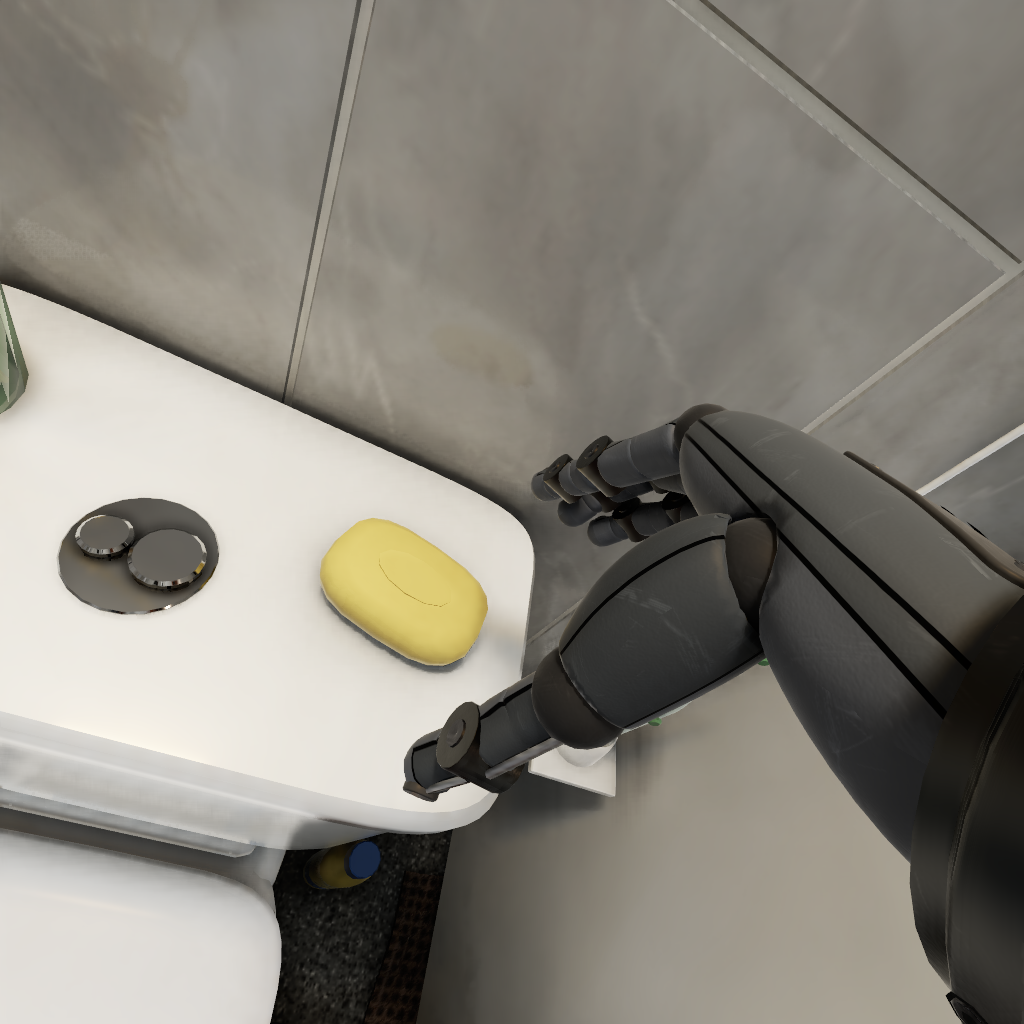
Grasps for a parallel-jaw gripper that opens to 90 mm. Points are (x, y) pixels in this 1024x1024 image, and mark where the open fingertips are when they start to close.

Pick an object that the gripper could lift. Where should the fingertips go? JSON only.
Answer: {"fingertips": [[319, 551], [471, 655]]}

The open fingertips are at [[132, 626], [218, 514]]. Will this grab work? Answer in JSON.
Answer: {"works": true}

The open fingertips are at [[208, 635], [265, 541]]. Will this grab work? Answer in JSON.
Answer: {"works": false, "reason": "misses"}

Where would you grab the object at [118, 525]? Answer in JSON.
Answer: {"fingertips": [[129, 604], [192, 519]]}

